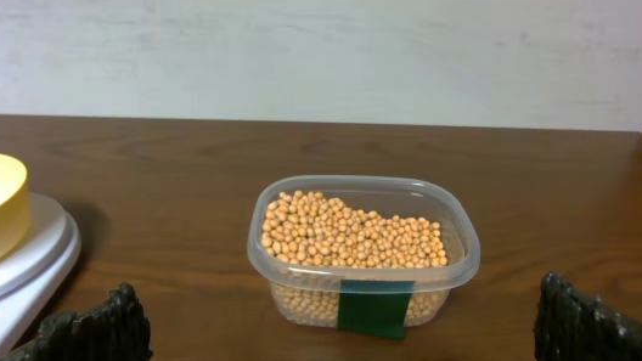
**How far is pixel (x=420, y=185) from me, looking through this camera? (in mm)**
about 329 mm

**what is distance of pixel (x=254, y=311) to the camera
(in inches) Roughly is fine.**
about 12 in

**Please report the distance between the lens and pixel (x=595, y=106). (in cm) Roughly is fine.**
about 63 cm

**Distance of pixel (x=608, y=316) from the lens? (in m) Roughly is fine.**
about 0.07 m

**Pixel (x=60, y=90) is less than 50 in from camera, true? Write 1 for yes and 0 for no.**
1

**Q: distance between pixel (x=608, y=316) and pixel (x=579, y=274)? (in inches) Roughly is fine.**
about 13 in

